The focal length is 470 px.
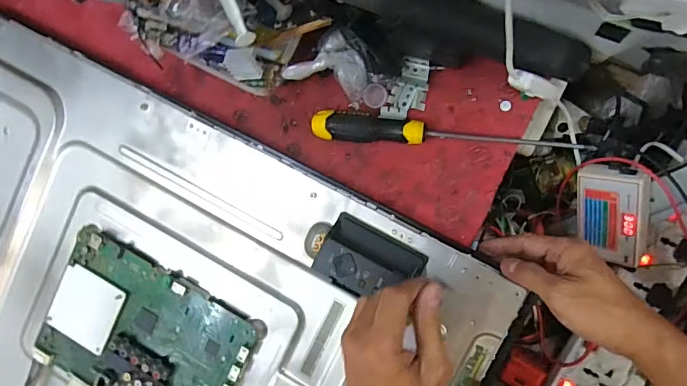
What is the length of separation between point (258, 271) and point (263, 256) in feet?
0.050

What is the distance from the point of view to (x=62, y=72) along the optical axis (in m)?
0.504

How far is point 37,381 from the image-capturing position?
0.526 meters

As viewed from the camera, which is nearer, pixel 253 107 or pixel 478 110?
pixel 478 110

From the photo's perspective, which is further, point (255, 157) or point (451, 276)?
point (255, 157)

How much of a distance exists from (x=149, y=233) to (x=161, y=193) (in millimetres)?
45

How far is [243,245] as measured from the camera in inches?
18.70

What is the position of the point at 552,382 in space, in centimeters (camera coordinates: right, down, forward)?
(23.7, 21.4, 52.9)

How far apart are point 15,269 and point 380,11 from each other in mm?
488

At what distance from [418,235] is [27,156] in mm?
435

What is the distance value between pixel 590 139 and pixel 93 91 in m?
0.539

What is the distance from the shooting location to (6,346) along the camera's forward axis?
1.758ft

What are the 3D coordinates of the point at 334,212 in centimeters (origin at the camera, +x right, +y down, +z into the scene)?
(-0.8, 1.8, 44.3)

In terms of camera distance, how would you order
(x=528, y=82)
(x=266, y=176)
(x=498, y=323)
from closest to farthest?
(x=528, y=82)
(x=498, y=323)
(x=266, y=176)

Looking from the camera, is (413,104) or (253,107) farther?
(253,107)

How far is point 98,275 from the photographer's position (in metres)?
0.498

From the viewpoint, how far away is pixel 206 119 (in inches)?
19.03

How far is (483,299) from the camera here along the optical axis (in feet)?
1.362

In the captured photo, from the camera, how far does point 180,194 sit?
0.487m

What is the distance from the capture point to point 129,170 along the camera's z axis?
503 mm

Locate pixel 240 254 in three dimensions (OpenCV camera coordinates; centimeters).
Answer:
(-10.3, 6.1, 47.6)

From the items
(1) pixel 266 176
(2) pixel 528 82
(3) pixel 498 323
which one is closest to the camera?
(2) pixel 528 82

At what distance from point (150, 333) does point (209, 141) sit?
20.7cm
